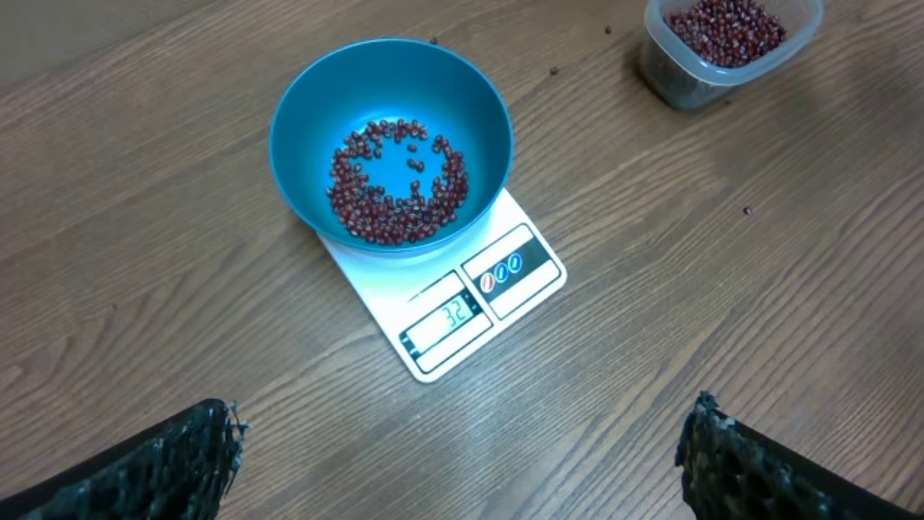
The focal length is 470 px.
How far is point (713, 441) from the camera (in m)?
0.086
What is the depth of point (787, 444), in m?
0.377
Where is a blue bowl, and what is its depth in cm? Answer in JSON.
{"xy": [390, 78], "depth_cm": 37.0}
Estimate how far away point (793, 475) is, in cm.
6.7
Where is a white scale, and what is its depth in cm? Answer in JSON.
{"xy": [443, 296], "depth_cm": 37.4}
